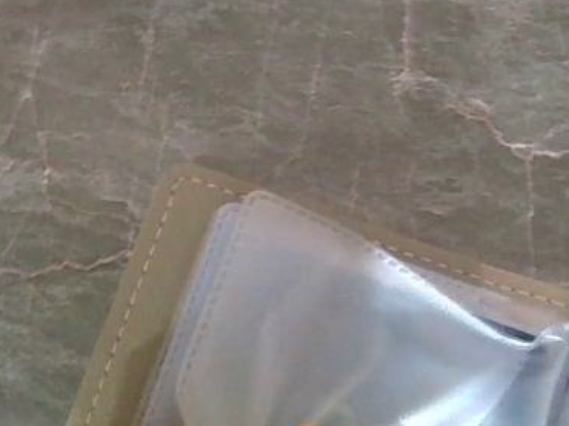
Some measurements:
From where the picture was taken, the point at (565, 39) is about 0.120 metres away.
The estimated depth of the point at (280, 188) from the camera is 0.113 metres.
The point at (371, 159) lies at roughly 0.114 metres from the camera.
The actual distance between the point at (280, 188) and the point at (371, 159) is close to 0.018 metres.
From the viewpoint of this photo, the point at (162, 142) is 0.114 metres away.
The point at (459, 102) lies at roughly 0.117 metres from the camera.
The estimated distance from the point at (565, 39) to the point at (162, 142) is 0.080 metres.
